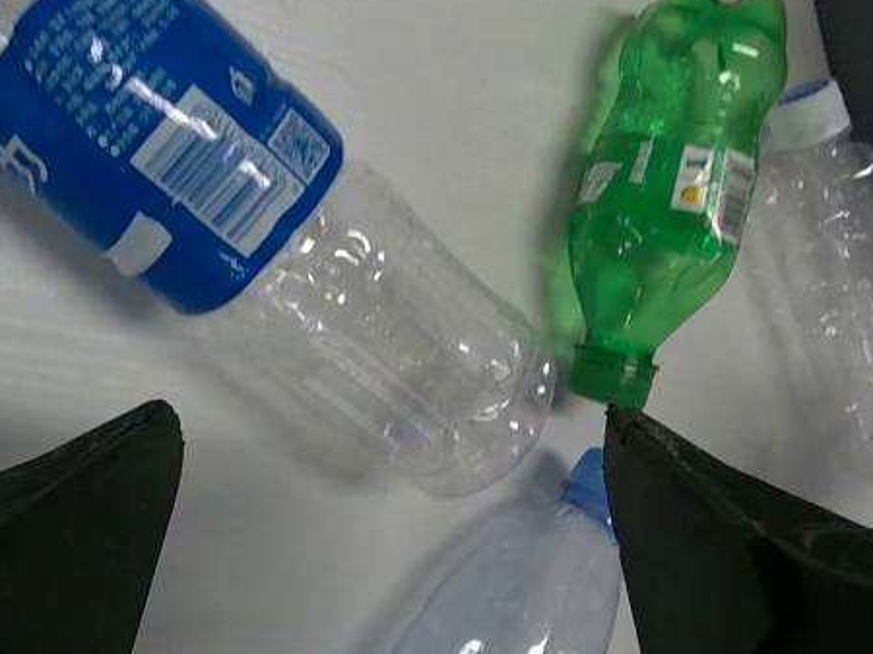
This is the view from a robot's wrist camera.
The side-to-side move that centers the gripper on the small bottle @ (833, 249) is 0.20 meters to the right.
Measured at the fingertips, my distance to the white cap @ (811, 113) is 0.28 meters.
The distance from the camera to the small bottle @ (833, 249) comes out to 0.35 meters.
